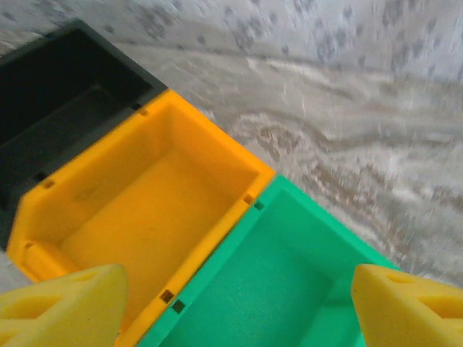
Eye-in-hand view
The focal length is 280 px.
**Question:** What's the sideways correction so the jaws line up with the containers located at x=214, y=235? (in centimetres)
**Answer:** 1.7 centimetres to the left

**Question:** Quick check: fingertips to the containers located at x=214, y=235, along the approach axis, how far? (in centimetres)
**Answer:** about 9.4 centimetres

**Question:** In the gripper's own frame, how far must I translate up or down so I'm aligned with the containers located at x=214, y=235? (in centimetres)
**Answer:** 5.5 centimetres down

